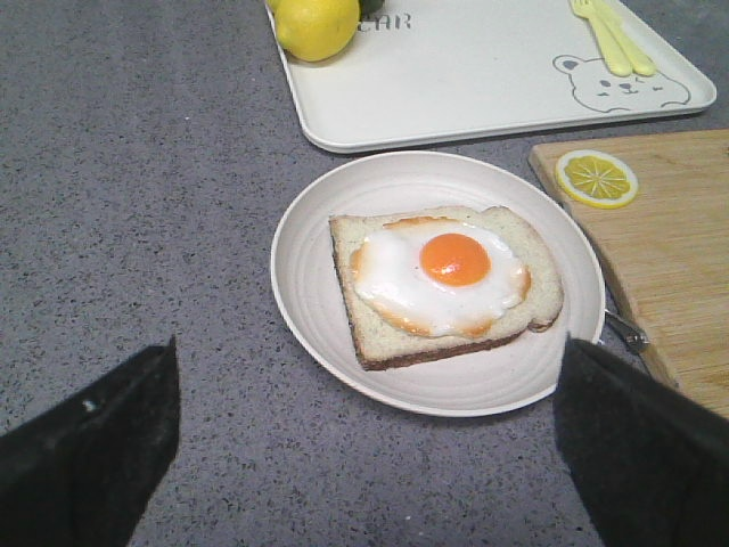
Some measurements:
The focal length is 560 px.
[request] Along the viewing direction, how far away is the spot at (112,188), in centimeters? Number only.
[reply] 39.1
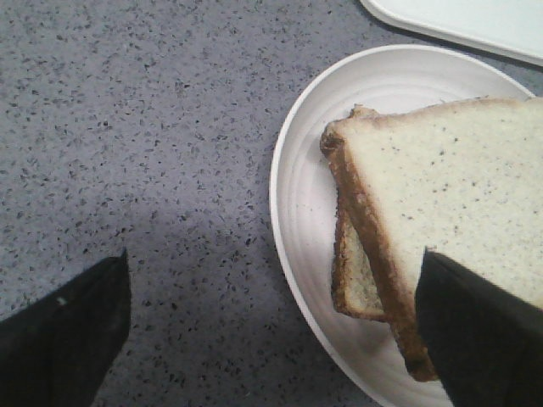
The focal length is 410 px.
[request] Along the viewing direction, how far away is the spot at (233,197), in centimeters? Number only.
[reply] 20.7
